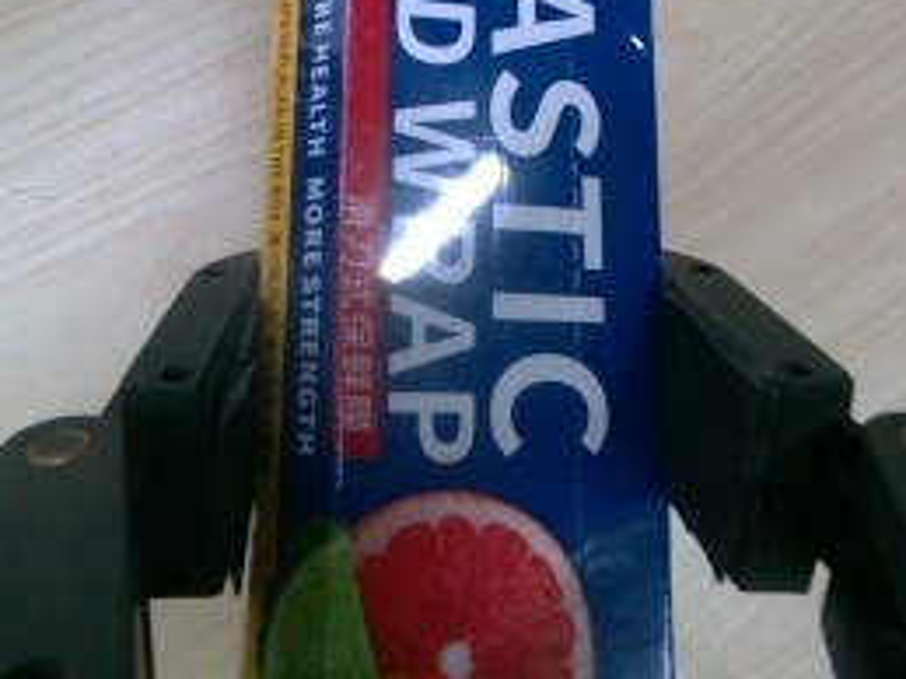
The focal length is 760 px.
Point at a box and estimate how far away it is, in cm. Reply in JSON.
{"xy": [463, 530], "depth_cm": 8.2}
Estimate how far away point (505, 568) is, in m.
0.082
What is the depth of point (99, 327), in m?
0.187
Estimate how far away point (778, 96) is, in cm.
22.6
